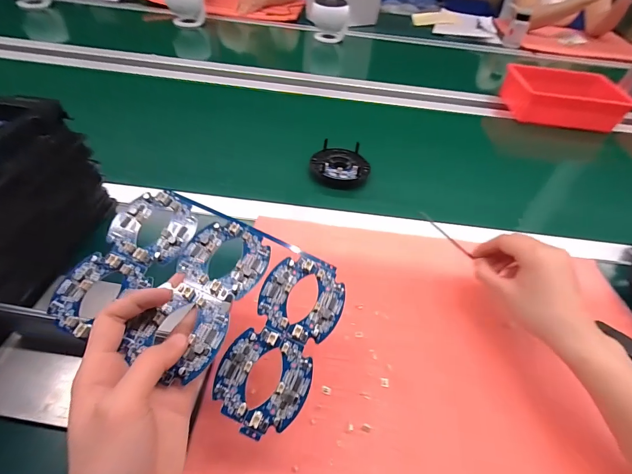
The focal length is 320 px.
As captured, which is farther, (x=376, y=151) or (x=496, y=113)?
(x=376, y=151)

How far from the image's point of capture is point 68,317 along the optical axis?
237 millimetres

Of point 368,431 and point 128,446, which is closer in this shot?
point 128,446

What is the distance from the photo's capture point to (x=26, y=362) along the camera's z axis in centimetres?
33.0

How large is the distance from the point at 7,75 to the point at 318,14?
2.867ft

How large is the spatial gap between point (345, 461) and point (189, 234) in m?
0.234

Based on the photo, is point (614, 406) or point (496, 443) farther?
point (496, 443)

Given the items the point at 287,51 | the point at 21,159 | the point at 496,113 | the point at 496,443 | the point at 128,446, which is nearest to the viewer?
the point at 128,446

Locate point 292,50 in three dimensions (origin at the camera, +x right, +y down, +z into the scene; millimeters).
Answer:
(-118, -946, 1627)

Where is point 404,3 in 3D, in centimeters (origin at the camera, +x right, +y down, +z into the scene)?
(64.1, -169.1, 232.2)

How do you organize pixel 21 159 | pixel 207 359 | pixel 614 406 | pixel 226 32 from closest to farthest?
pixel 207 359 < pixel 614 406 < pixel 21 159 < pixel 226 32

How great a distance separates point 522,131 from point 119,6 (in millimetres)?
1498

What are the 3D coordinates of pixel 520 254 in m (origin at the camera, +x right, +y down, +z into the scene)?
(0.200, 0.018, 0.313)

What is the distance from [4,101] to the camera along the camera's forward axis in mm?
379

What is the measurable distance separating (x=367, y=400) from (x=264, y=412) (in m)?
0.119

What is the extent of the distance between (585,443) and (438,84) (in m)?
1.722

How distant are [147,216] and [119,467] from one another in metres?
0.187

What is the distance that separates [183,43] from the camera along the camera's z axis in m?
1.153

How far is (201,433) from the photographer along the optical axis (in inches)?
10.88

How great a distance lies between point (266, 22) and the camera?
1254 mm

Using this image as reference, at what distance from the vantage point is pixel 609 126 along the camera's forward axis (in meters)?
0.757

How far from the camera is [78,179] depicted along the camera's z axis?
0.393 meters

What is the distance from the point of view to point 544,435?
0.286 meters
